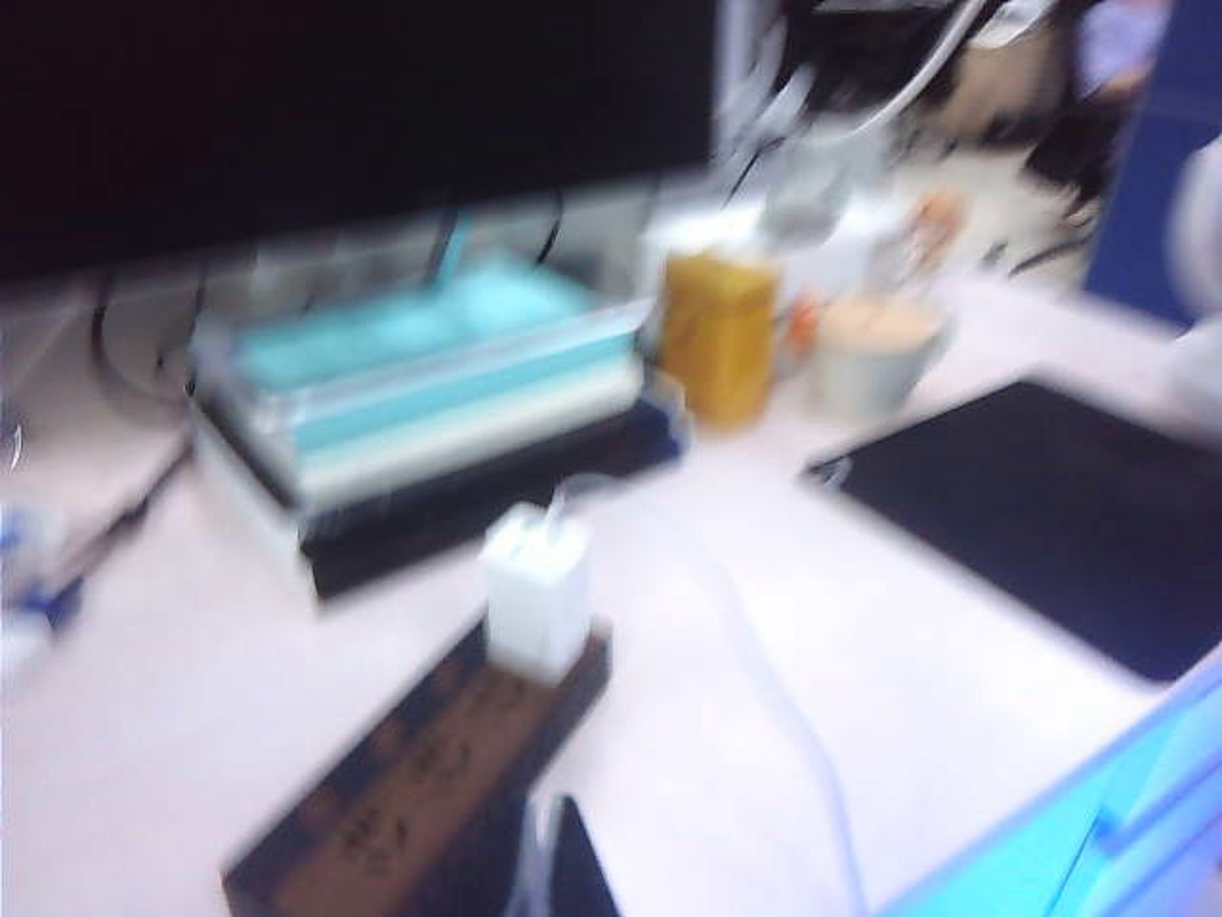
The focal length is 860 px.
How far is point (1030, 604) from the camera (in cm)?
52.1
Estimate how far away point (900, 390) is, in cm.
69.4
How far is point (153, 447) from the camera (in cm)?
64.7
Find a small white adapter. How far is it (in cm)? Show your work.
Position in the image: (537, 554)
Edges: (490, 594), (587, 592)
Size in the image = √((587 - 490)² + (594 - 592)²) = 97 px
Real size ≈ 4.6 cm
Depth = focal length × real size / size in the image = 860 × 4.6 / 97 = 40.8 cm
